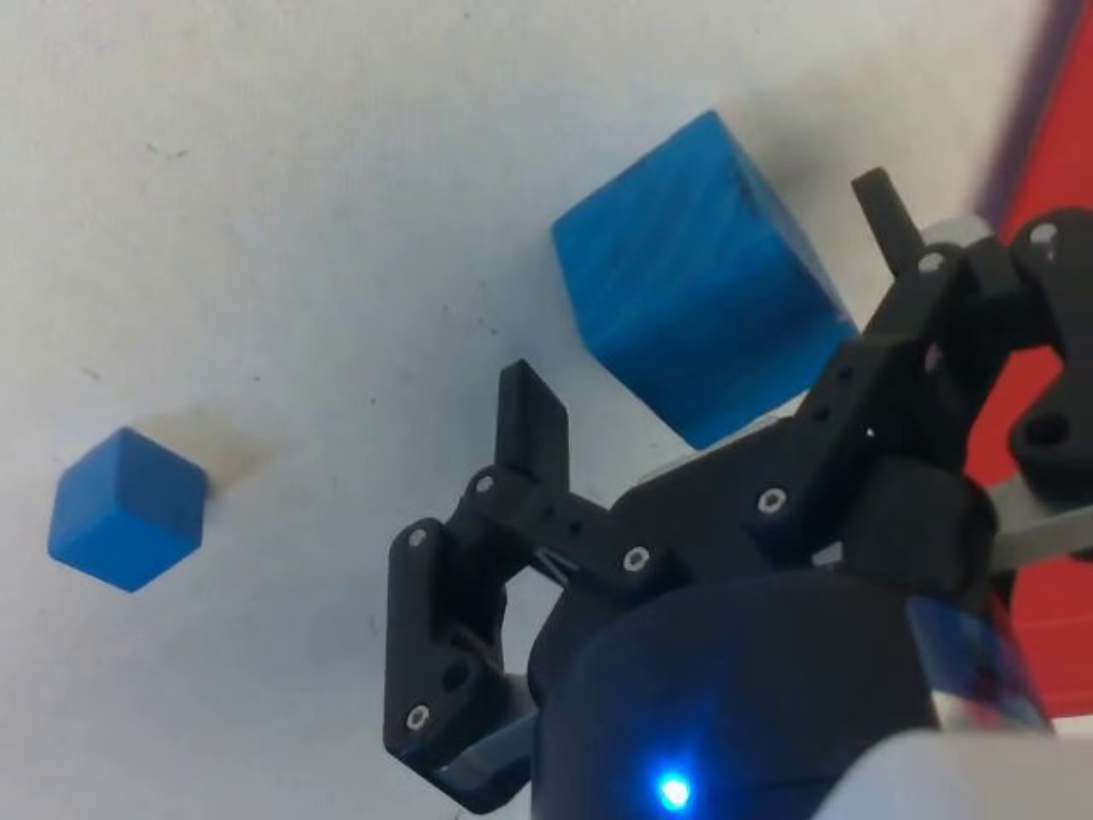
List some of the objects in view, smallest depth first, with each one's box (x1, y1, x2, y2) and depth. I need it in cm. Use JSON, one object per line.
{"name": "blue wooden cube", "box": [553, 113, 856, 448], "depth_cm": 22.1}
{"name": "blue wooden cube", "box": [48, 429, 207, 593], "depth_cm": 27.5}
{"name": "red tray", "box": [967, 9, 1093, 718], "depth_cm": 42.7}

